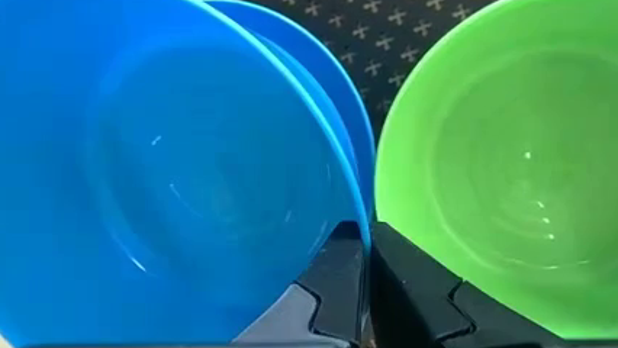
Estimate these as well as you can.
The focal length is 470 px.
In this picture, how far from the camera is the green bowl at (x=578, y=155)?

6.8 inches.

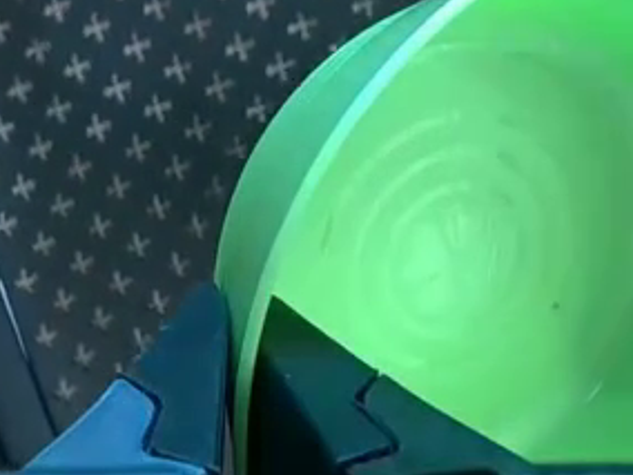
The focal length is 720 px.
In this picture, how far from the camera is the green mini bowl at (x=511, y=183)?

5.7 inches.

